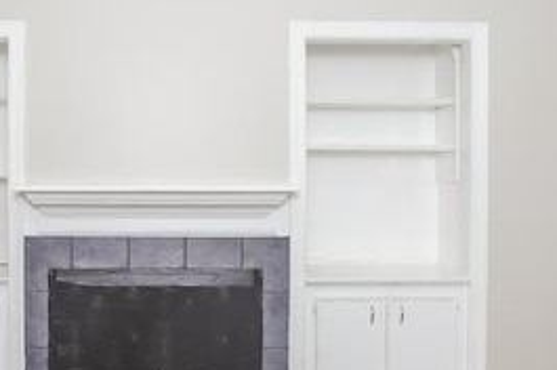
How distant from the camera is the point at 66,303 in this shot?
12.0 ft

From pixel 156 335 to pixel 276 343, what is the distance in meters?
0.61

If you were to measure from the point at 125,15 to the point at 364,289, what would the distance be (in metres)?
1.88

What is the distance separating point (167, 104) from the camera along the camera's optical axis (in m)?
3.82

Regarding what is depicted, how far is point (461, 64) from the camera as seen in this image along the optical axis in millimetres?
4194

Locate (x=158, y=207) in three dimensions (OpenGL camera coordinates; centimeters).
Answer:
(-61, -11, -371)

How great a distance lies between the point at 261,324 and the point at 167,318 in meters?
0.48

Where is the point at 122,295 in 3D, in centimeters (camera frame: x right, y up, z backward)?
(-79, -56, -372)

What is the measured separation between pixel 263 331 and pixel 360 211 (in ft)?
3.16

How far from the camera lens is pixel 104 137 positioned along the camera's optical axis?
3.77 meters

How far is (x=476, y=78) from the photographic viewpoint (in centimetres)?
409

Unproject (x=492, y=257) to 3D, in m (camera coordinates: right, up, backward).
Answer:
(1.09, -0.38, -4.10)

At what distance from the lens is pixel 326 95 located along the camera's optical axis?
4.32 metres

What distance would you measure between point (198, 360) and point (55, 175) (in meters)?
1.19

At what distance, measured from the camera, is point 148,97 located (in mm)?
3804

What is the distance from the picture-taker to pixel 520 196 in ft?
13.6

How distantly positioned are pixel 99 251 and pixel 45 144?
620 millimetres

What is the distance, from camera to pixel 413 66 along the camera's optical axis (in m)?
4.43
